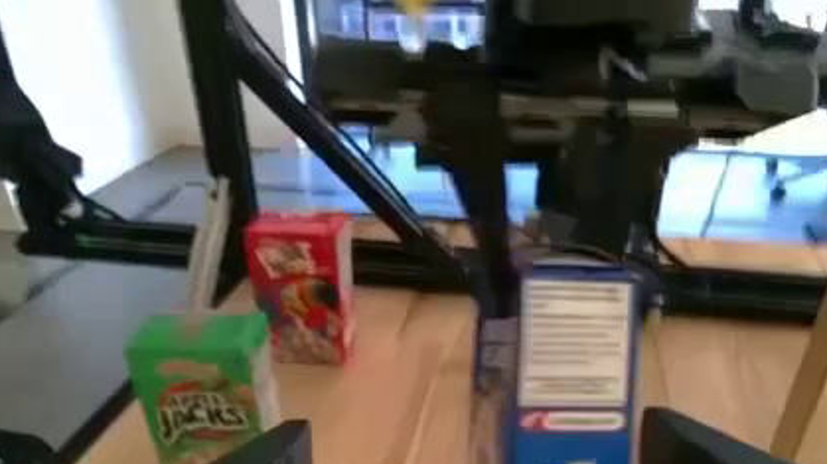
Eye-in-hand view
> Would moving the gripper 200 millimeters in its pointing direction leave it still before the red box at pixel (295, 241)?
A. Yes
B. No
A.
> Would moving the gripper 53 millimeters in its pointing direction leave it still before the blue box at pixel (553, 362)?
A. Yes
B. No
A.
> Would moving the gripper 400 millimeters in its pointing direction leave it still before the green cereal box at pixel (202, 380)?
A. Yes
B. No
B.
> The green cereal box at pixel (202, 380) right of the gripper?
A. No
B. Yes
A.
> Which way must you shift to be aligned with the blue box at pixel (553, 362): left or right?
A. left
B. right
B.
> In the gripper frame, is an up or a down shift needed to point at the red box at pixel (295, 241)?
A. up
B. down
B.
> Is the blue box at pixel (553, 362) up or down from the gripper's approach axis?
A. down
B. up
A.
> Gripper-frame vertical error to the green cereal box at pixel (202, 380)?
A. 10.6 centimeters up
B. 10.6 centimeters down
B.
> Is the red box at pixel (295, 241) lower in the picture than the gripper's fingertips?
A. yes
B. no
B.
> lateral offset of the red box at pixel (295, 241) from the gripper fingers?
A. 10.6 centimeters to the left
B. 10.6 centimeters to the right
A.
